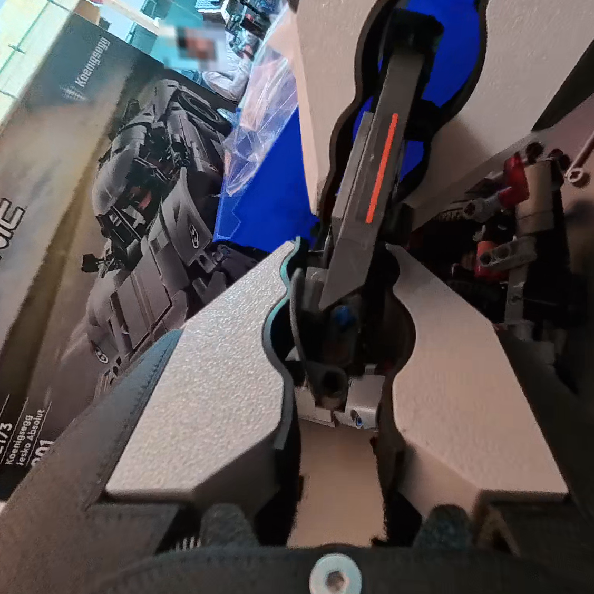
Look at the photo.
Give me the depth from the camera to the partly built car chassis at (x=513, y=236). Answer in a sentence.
The camera sees the partly built car chassis at (x=513, y=236) at a depth of 16.6 centimeters.
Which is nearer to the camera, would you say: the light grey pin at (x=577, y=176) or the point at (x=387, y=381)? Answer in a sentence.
Of the light grey pin at (x=577, y=176) and the point at (x=387, y=381), the camera is closer to the point at (x=387, y=381).
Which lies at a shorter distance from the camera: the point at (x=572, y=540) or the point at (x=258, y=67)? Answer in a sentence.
Looking at the point at (x=572, y=540) and the point at (x=258, y=67), what sits nearer the lens is the point at (x=572, y=540).
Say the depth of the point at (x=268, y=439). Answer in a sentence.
The camera depth at the point at (x=268, y=439) is 7.1 centimeters.
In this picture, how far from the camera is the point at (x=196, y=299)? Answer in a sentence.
Looking through the camera, the point at (x=196, y=299) is about 37.5 centimeters away.
